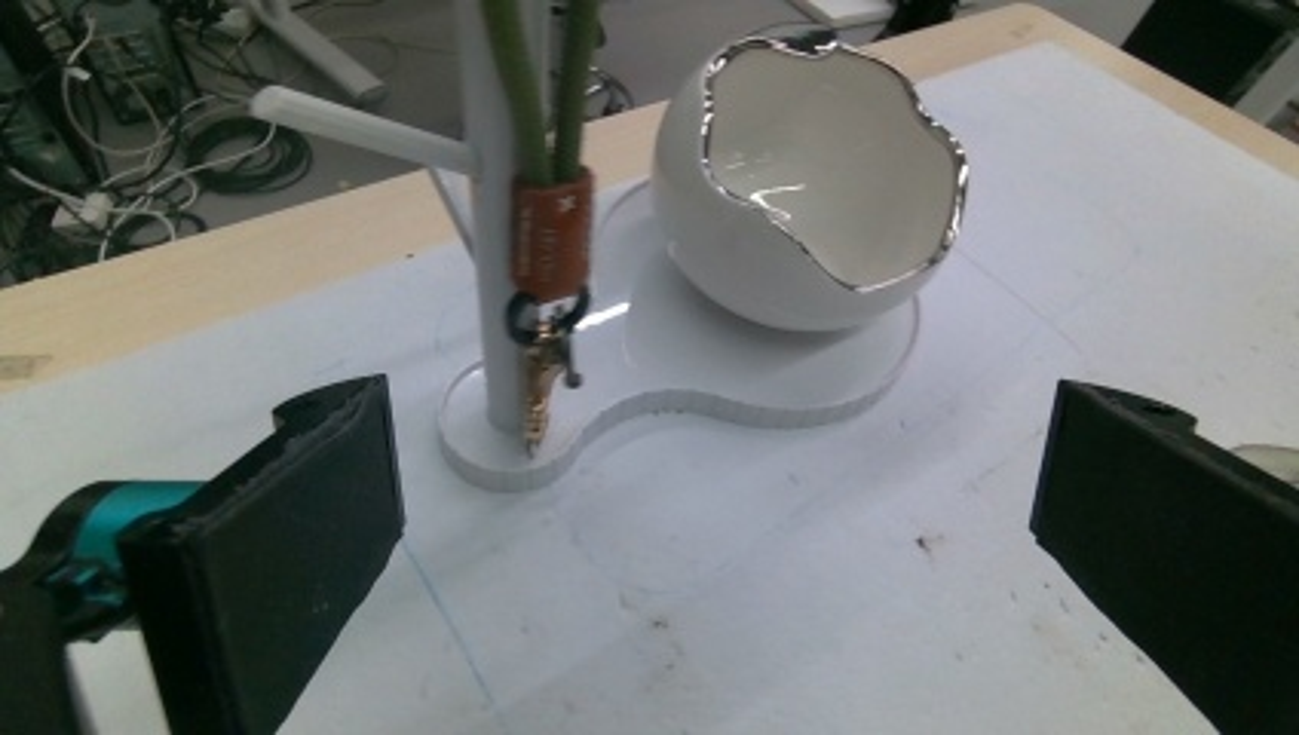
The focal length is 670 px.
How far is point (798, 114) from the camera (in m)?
0.312
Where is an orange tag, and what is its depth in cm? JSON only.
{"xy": [552, 206], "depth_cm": 16.5}
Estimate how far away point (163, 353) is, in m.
0.277
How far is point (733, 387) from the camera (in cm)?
29.2
